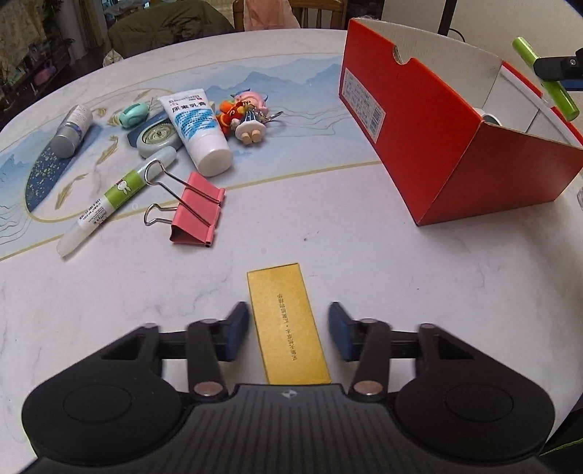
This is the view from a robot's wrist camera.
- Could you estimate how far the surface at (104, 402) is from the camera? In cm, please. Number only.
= 4.5
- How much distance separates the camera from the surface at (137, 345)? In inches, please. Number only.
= 3.1
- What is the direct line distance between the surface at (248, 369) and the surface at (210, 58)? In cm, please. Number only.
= 45.8
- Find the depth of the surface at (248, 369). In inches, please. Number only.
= 6.0
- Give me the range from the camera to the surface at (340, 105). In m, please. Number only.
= 0.295
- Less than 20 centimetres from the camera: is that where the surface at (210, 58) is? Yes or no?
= No.
